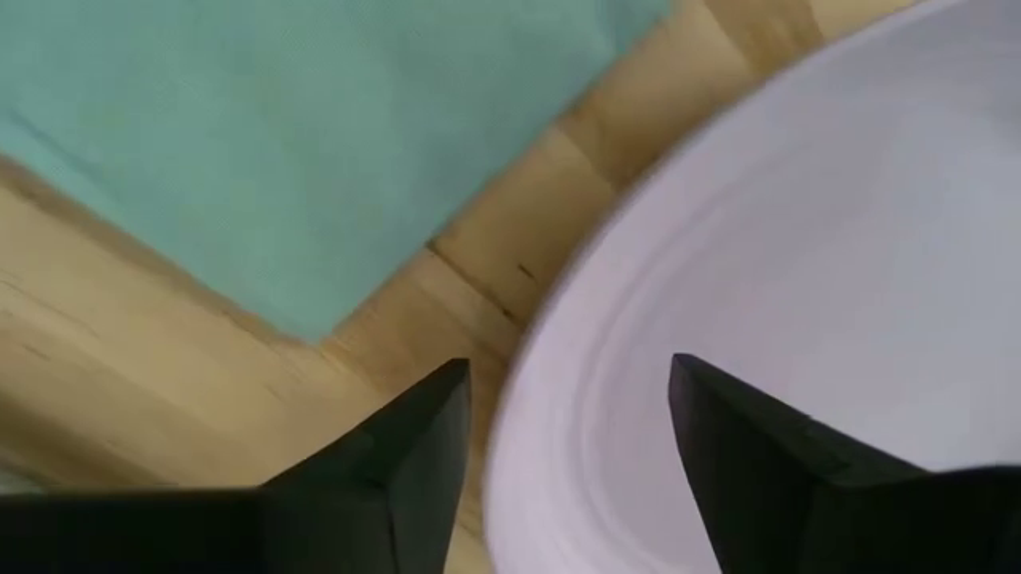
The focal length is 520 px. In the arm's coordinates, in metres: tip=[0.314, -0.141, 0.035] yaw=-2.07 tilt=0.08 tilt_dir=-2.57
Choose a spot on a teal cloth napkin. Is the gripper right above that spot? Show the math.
Teal cloth napkin: at (278, 133)
Where the gripper would land: (553, 317)
Gap right in the picture ≈ -0.065 m
Gap up in the picture ≈ 0.046 m
Picture right, in the arm's axes = (cos(yaw), sin(yaw)) = (cos(-2.07), sin(-2.07)) = (-0.479, -0.878)
Picture up, in the arm's axes = (-sin(yaw), cos(yaw)) = (0.878, -0.479)
Move = gap right * picture right + gap up * picture up = -0.065 * (-0.479, -0.878) + 0.046 * (0.878, -0.479) = (0.072, 0.035) m
Goal = tip + move = (0.314, -0.141) + (0.072, 0.035) = (0.386, -0.106) m
Length of the move = sqrt(0.072^2 + 0.035^2) = 0.080 m
Lined up (within 0.02 m)? 0.080 >= 0.02, so no
